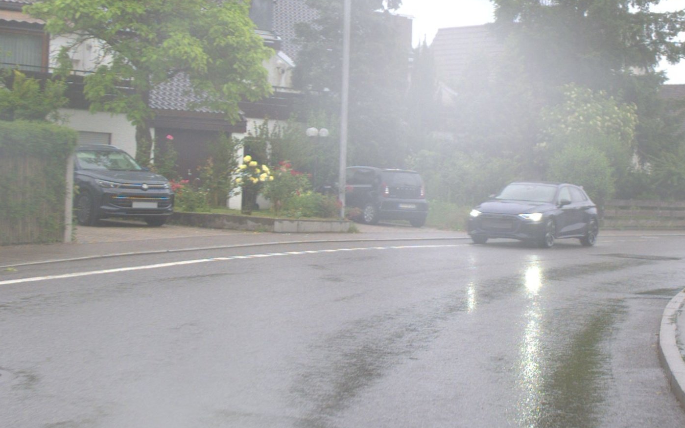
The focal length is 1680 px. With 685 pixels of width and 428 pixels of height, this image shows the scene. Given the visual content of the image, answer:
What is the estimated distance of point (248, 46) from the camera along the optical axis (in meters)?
38.7

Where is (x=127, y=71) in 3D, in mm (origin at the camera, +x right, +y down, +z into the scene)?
(-4825, -3174, 37499)

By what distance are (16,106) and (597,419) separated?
61.9 ft

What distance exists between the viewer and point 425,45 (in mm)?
61396

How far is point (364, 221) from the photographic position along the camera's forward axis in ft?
121

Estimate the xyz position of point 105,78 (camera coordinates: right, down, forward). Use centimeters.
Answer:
(-576, -328, 4063)

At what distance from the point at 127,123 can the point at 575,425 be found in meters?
34.3

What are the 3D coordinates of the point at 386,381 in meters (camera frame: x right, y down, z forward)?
(0.31, 1.17, 11.82)

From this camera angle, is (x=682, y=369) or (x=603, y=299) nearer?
(x=682, y=369)

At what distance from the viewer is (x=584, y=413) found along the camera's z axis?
10.5 metres

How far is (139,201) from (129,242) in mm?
6626

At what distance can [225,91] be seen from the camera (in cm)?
3790

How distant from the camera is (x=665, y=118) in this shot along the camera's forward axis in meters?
56.0

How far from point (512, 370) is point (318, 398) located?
8.04 ft

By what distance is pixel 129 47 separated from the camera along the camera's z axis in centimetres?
3928

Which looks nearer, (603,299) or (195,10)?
(603,299)

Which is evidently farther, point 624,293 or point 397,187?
point 397,187

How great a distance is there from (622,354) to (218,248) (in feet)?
45.3

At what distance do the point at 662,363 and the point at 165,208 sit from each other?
20.7 meters

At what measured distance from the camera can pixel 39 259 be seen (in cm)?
2295

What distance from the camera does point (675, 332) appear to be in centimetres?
1592

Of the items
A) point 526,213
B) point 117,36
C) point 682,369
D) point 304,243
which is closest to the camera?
point 682,369

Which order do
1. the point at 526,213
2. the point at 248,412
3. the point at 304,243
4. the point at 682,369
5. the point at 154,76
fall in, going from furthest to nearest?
1. the point at 154,76
2. the point at 526,213
3. the point at 304,243
4. the point at 682,369
5. the point at 248,412
